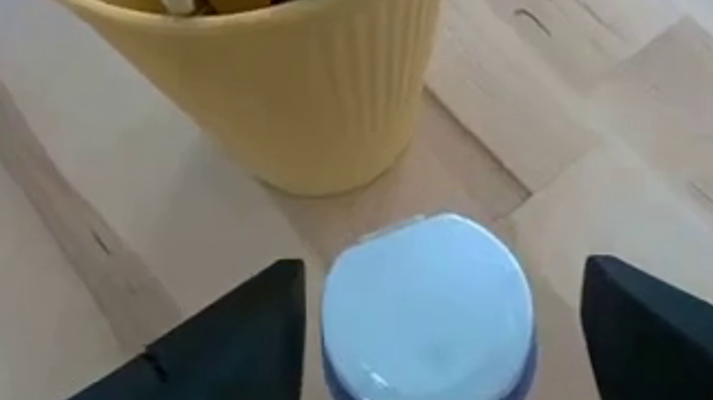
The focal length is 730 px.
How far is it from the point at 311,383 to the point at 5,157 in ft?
0.371

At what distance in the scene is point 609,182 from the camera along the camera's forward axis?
0.196 metres

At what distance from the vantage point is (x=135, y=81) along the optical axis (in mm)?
222

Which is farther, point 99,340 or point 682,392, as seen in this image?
point 99,340

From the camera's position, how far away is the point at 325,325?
0.092 meters

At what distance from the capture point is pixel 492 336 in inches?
3.49

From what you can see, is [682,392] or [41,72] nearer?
[682,392]

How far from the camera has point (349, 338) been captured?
0.298ft

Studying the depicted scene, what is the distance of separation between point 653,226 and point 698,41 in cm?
6.0

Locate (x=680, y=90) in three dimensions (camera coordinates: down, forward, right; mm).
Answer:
(-31, 203, 93)

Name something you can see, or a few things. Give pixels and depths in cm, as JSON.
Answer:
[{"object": "yellow cup", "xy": [267, 41], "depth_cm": 10.6}, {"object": "small bottle", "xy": [425, 360], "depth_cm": 8.9}]

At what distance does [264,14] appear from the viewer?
10.0 centimetres

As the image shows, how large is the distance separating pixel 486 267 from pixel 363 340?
1.8 cm

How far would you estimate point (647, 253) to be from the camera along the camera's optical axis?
188mm

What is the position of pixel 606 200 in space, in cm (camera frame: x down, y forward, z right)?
(0.0, 19.4, 6.8)

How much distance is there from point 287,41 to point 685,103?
0.459 feet

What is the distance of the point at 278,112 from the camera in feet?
0.458

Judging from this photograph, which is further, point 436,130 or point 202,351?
point 436,130
